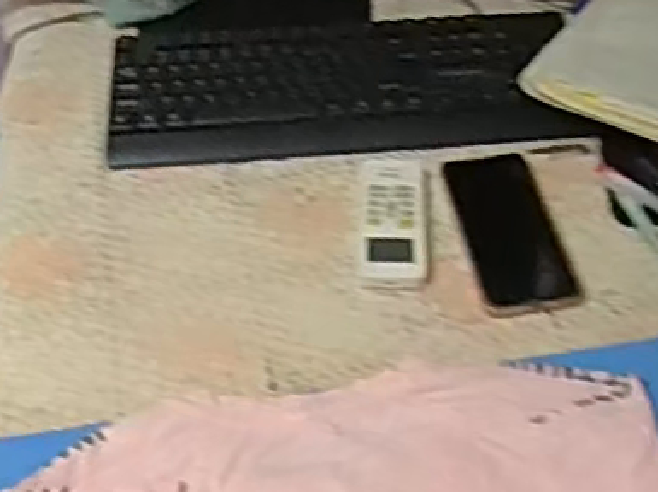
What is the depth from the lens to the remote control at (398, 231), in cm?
80.3
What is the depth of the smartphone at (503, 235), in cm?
78.5
